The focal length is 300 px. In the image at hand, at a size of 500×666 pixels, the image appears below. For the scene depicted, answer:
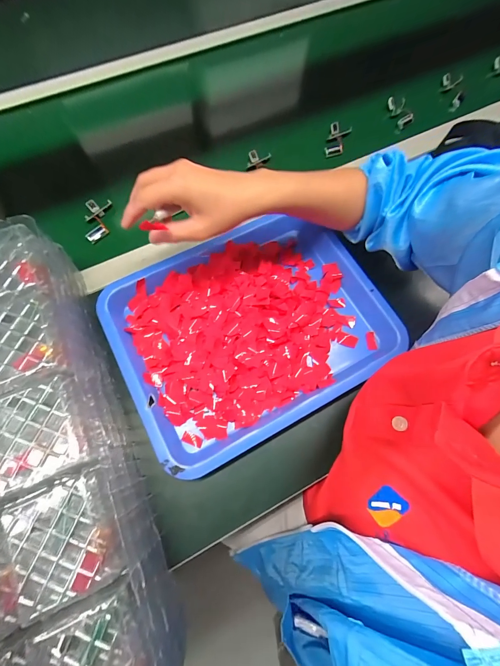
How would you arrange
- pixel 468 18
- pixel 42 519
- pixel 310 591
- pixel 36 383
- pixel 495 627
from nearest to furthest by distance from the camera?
pixel 495 627 < pixel 42 519 < pixel 36 383 < pixel 310 591 < pixel 468 18

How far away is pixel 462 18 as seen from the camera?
2.411ft

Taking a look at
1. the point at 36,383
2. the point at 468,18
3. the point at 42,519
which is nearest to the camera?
the point at 42,519

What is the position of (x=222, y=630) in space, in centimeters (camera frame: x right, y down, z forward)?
(-8.3, 88.3, 89.1)

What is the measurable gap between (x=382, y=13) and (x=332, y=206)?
78.4cm

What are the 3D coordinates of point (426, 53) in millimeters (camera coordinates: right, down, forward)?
(435, -690, 740)

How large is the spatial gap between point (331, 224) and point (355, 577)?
346 millimetres

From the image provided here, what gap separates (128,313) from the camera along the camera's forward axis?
1.343 feet

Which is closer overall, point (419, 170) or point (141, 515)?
point (141, 515)

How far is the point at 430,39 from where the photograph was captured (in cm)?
73.7

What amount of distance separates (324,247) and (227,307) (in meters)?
0.169

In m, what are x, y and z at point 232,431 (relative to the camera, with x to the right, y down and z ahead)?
(-0.020, 0.116, 0.356)

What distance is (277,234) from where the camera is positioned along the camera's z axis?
17.71 inches

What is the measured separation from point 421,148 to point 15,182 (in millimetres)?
1299

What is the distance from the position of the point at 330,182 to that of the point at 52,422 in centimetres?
35.8

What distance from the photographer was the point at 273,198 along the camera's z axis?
0.306 m

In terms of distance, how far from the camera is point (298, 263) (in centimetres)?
43.7

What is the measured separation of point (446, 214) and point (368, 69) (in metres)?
0.725

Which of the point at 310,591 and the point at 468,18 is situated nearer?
the point at 310,591

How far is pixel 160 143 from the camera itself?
1.354 meters

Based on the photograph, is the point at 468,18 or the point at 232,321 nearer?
the point at 232,321

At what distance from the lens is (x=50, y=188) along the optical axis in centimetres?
116.0

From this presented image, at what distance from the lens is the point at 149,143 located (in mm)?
1330
